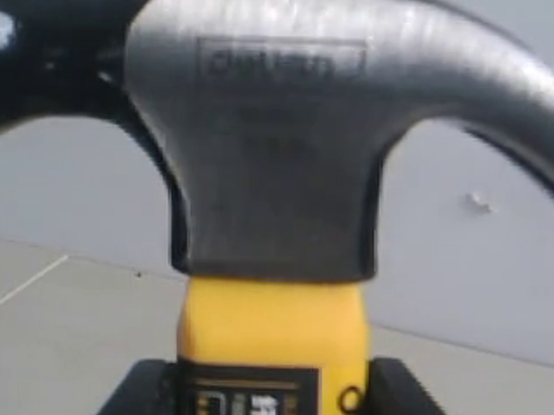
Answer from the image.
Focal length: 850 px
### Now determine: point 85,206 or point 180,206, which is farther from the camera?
point 85,206

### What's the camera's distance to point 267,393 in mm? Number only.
99

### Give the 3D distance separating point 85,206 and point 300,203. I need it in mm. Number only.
783

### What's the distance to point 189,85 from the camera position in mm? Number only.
92

